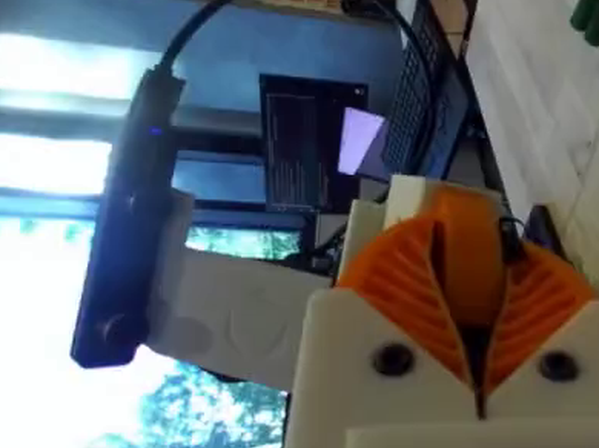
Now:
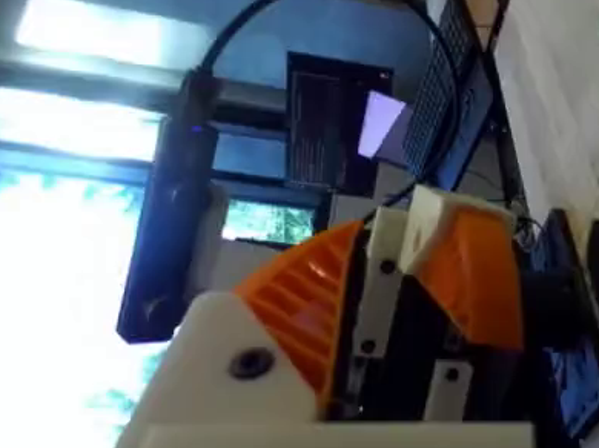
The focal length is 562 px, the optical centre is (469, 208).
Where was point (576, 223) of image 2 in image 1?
[559, 217]
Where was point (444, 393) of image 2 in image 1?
hidden
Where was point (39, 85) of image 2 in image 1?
[7, 126]
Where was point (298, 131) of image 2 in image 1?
[276, 152]
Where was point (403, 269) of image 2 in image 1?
hidden
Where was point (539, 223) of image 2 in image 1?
[522, 221]
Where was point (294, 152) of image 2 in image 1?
[273, 175]
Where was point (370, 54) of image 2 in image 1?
[344, 72]
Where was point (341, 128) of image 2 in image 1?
[319, 146]
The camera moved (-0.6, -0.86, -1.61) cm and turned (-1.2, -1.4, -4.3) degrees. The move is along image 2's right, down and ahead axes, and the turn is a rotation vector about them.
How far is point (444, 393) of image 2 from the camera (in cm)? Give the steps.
Same point in image 1: hidden, so can't triangulate
Depth: about 28.0 cm
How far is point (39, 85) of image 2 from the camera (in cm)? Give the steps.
Same point in image 1: (7, 126)
Lens distortion: small
Corrected for the turn = (7, 126) rotated by (1.2, 1.4, 4.3) degrees = (36, 82)
Shift in x = 36 - 39 = -3 px, too small to triangulate
Depth: about 314.8 cm
